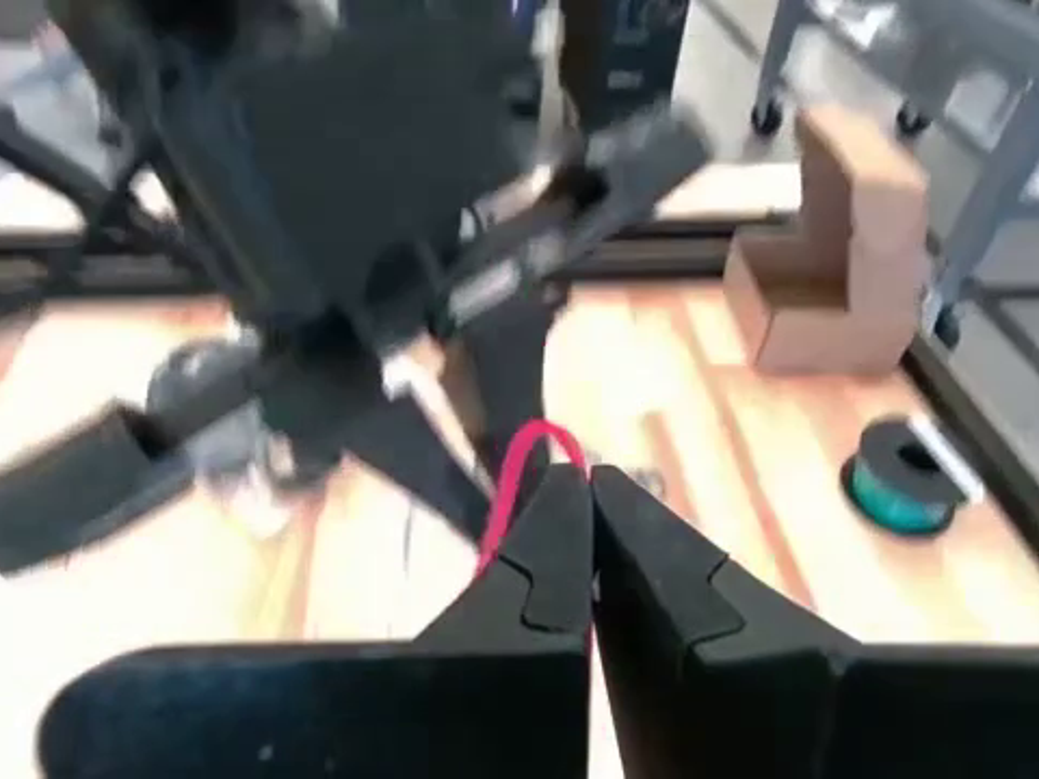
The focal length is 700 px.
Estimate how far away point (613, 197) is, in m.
0.168
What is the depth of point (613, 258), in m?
0.571
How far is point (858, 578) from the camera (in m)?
0.388
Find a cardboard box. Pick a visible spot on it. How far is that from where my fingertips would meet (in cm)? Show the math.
Where the fingertips would meet: at (598, 505), depth ≈ 10.9 cm
Cardboard box: at (823, 280), depth ≈ 52.4 cm
Forward = object depth − fingertip depth = 52.4 − 10.9 = 41.5 cm
Right of the fingertips ≈ 20.9 cm
Down from the fingertips ≈ -9.8 cm
Straight-line distance = √(forward² + right² + down²) = √(41.5² + 20.9² + (-9.8)²) = 47.5 cm
